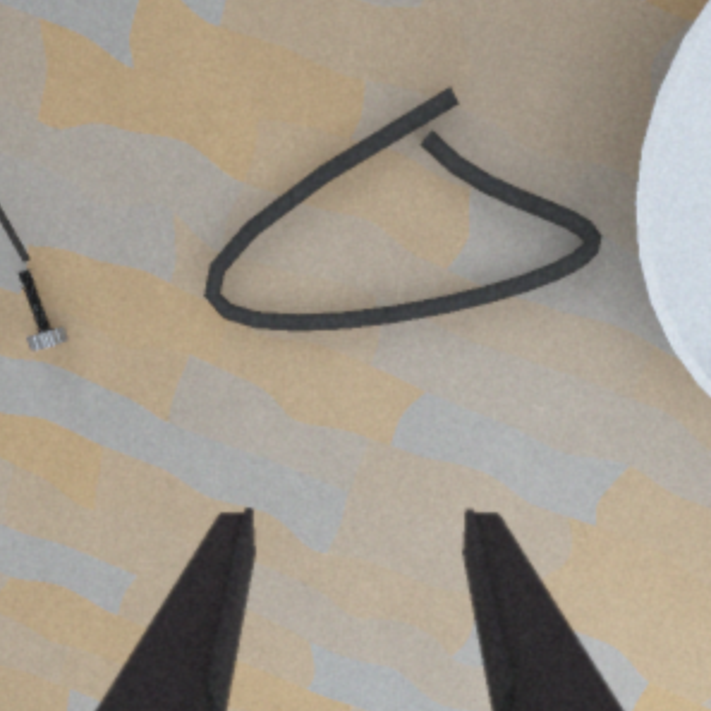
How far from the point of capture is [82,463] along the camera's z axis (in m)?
0.342

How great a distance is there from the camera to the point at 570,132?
289 millimetres

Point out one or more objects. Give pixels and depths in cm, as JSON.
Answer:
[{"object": "bolt", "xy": [39, 317], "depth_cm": 32.2}]

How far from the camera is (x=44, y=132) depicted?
1.040 ft

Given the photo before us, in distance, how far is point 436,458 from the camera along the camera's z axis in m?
0.318

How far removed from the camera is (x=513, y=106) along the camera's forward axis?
0.290 metres

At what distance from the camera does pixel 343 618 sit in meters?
0.338

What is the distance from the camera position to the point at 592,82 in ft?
0.934

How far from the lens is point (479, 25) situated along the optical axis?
0.941 ft
